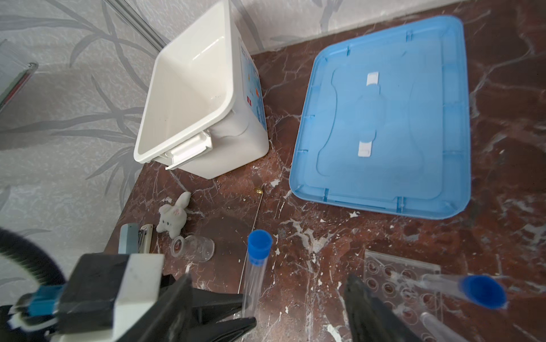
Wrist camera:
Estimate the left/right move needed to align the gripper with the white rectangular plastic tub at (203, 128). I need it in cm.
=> 9.2 cm to the left
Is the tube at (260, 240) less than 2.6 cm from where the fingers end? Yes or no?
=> No
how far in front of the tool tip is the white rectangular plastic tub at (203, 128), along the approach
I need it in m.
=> About 0.231 m
